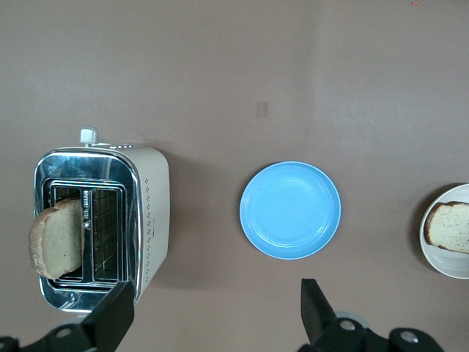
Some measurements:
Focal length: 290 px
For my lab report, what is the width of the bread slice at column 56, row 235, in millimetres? 74 mm
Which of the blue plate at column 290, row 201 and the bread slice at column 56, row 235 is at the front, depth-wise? the bread slice
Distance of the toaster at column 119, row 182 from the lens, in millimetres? 390 mm
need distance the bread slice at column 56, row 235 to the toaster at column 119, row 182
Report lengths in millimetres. 108 mm
